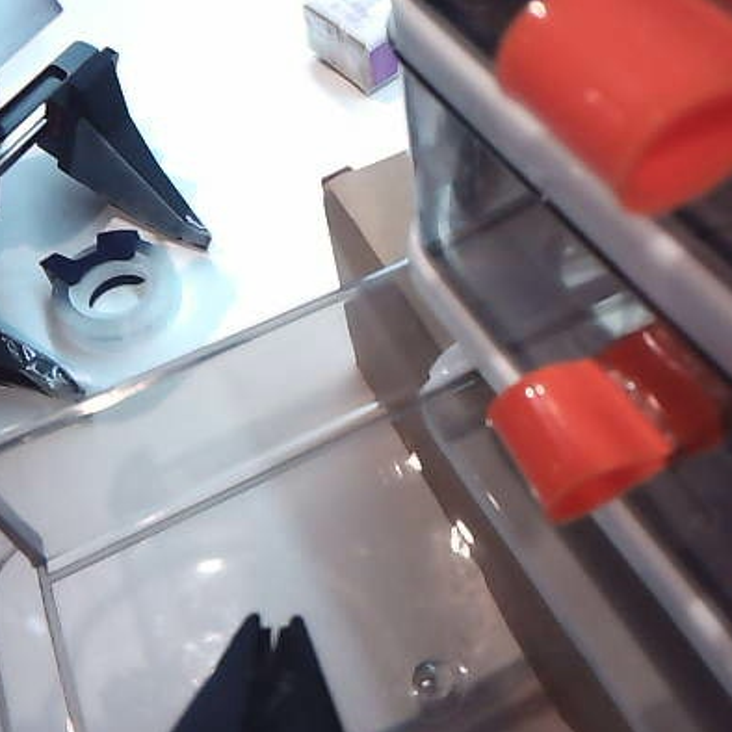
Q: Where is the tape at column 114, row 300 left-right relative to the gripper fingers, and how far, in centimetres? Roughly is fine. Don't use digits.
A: nine centimetres left
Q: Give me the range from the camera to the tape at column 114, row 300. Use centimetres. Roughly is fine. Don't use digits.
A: thirty-five centimetres
